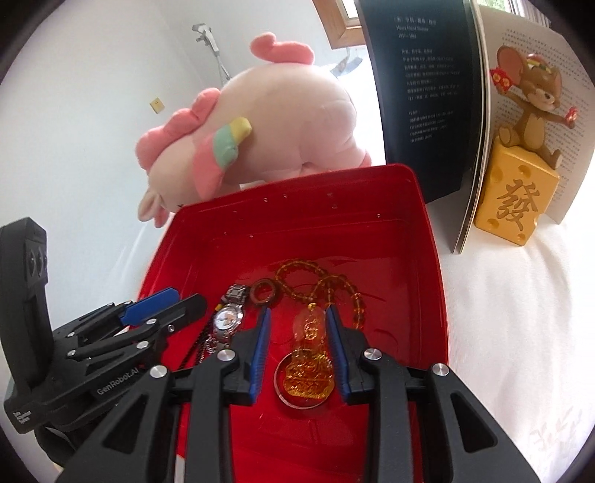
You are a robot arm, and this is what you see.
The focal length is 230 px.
* **camera-to-open book near (x=420, y=93) distance (centimeters):** 11.3
* **the amber pendant near (x=309, y=364) or the watch near (x=227, y=320) in front:** amber pendant
* **farther from viewpoint point (x=319, y=57) vs point (x=379, y=290):** point (x=319, y=57)
* **which nearer point (x=429, y=118) or point (x=362, y=269):** point (x=429, y=118)
* **measured distance the open book near (x=420, y=93) to the amber pendant near (x=309, y=364) (centimeters):** 21.6
